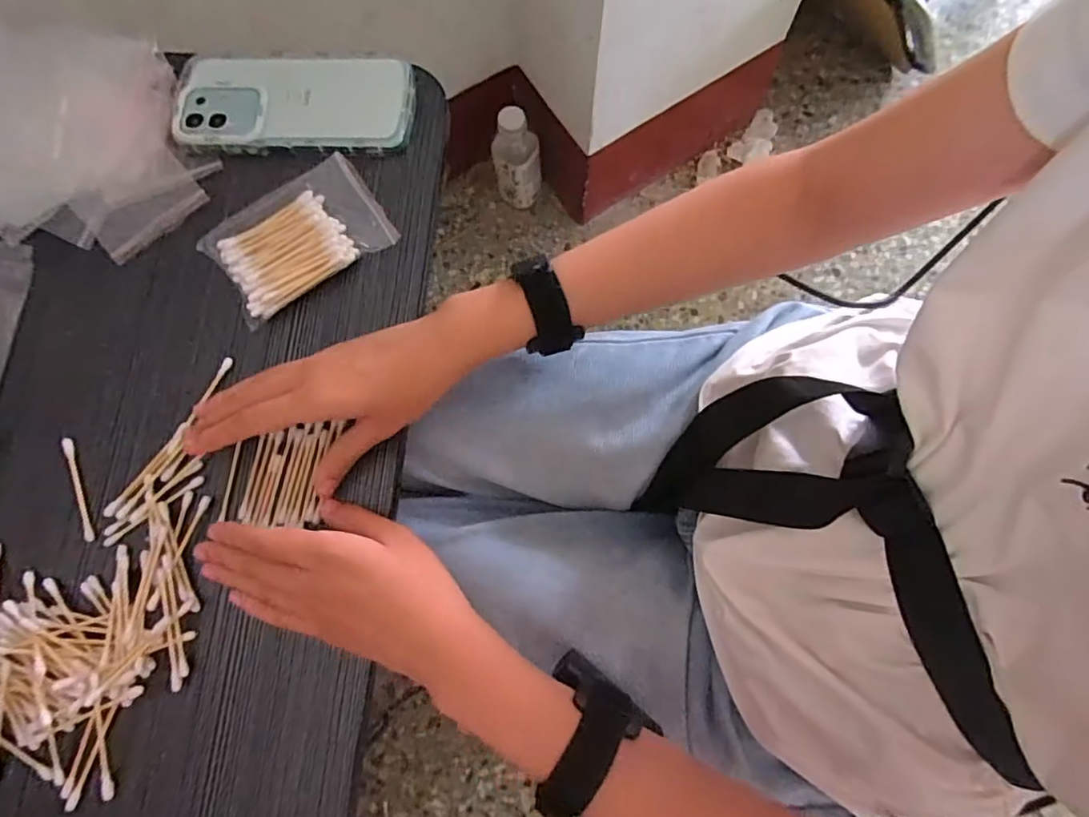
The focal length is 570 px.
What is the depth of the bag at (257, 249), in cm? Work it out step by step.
Edge pixels: (230, 280), (372, 194)
Physical size parallel to the image plane ≈ 11.1 cm
Apparent size = sqrt((372 - 230)^2 + (280 - 194)^2) = 166 px
Depth = focal length * physical size / apparent size = 570 * 11.1 / 166 = 38.1 cm
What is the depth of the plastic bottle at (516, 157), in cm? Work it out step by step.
Edge pixels: (513, 105), (518, 209)
Physical size parallel to the image plane ≈ 16.0 cm
Apparent size = sqrt((518 - 513)^2 + (209 - 105)^2) = 104 px
Depth = focal length * physical size / apparent size = 570 * 16.0 / 104 = 87.7 cm
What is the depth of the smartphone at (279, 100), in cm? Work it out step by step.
Edge pixels: (174, 106), (413, 106)
Physical size parallel to the image plane ≈ 17.2 cm
Apparent size = 413 - 174 = 239 px
Depth = focal length * physical size / apparent size = 570 * 17.2 / 239 = 41.0 cm
